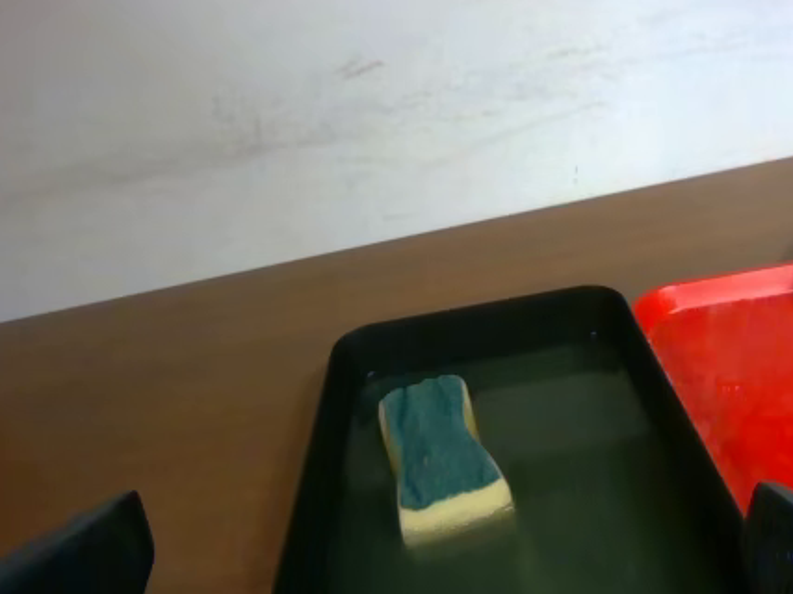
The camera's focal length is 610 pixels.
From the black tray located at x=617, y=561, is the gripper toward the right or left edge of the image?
left
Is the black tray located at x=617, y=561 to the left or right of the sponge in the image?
right
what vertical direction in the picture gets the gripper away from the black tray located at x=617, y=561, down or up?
up
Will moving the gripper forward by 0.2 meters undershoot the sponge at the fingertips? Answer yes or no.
no
